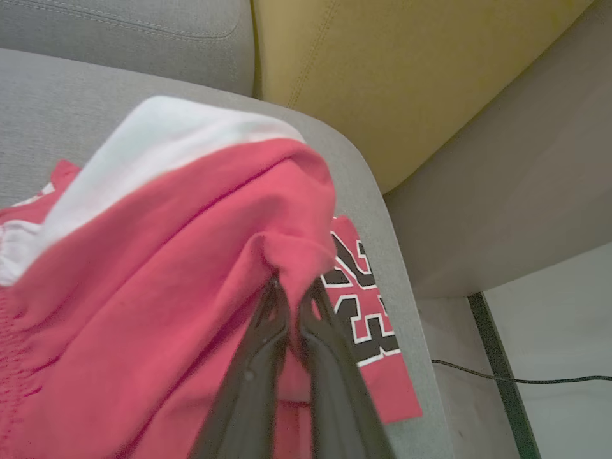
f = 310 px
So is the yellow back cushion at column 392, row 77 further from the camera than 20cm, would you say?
yes
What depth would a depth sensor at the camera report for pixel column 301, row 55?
39.4cm
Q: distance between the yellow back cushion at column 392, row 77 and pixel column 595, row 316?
55.7cm
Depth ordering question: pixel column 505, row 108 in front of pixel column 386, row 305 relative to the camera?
no
